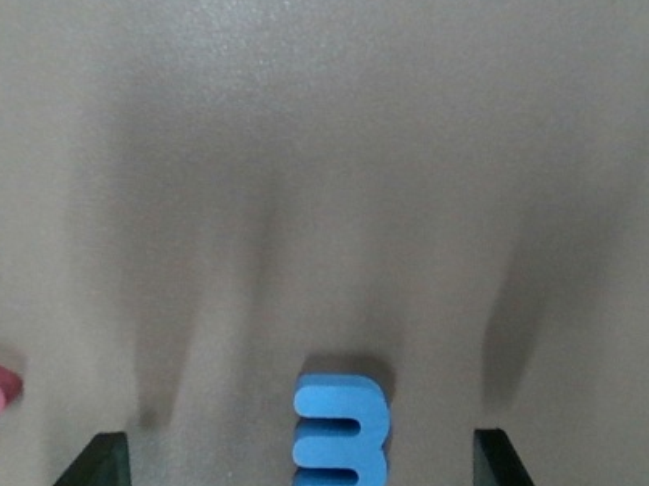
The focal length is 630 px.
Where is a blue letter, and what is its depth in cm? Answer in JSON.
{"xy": [342, 432], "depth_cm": 16.2}
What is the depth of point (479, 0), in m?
0.15
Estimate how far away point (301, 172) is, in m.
0.15
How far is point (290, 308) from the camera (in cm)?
15.8
